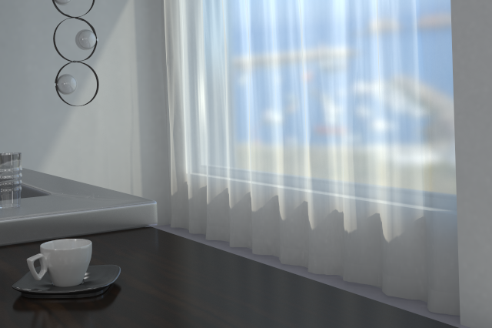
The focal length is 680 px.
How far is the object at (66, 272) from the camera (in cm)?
103.9
